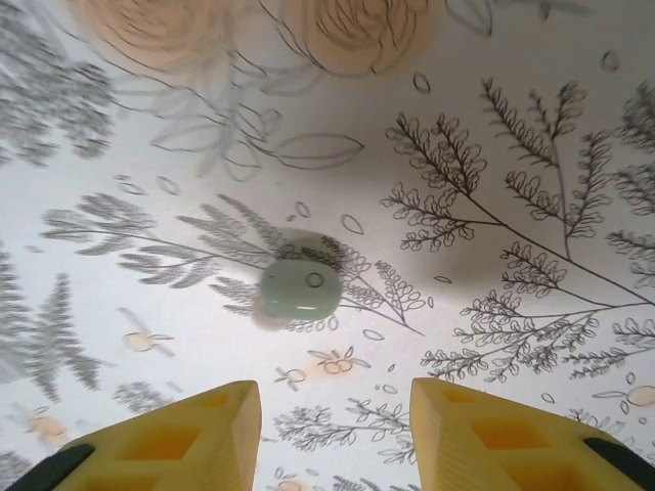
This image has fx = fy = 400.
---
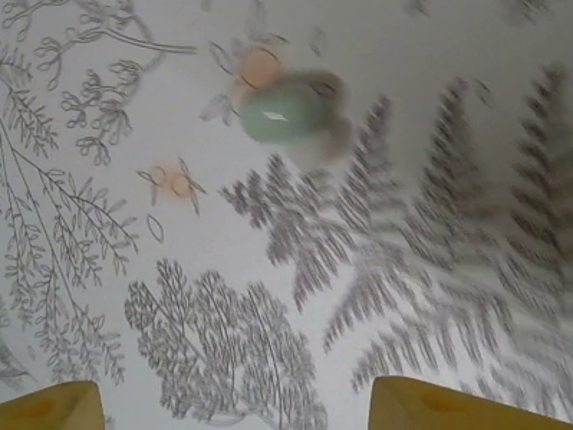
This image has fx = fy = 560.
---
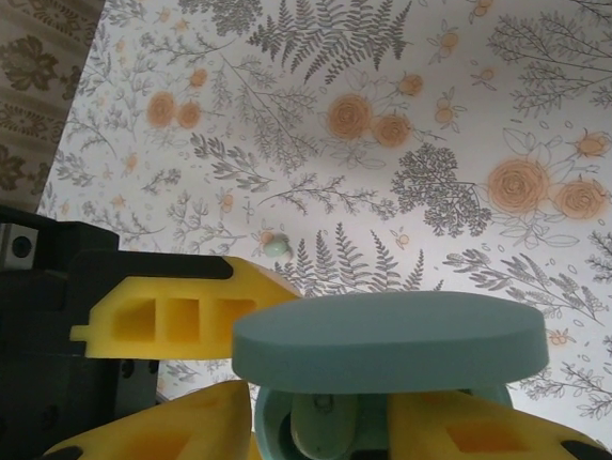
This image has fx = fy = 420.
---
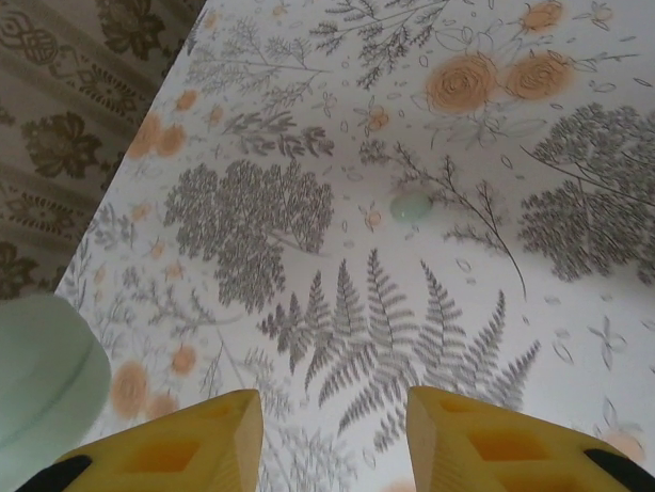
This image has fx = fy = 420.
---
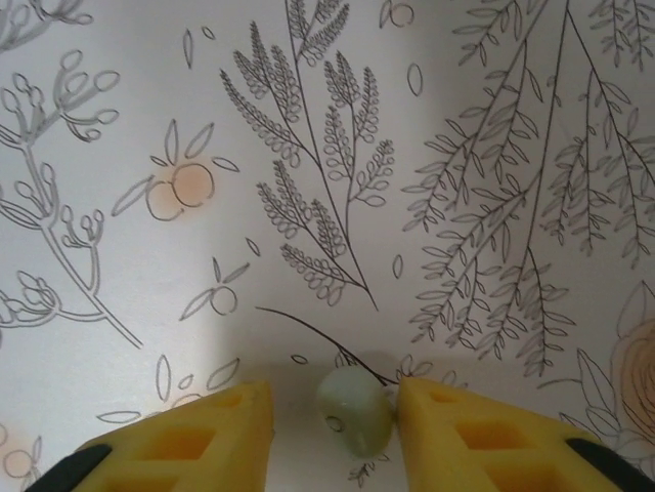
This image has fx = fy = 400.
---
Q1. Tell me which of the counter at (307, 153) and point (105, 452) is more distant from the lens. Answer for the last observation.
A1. The counter at (307, 153).

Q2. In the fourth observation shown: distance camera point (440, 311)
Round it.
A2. ~21cm.

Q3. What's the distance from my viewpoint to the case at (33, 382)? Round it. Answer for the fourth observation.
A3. ~8cm.

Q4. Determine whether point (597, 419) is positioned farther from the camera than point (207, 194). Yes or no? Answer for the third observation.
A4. No.

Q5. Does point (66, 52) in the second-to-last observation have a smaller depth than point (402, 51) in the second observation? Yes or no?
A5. No.

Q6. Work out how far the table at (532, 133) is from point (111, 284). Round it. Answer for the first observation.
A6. ~12cm.

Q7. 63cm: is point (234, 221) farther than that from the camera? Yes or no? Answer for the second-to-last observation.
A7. No.

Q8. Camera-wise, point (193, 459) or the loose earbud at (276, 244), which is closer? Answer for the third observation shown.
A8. Point (193, 459).

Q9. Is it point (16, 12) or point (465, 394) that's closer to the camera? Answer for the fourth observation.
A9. Point (465, 394).

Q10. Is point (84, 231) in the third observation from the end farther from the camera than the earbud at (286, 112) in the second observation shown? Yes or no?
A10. Yes.

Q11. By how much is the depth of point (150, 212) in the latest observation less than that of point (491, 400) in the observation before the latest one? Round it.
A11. 9cm.

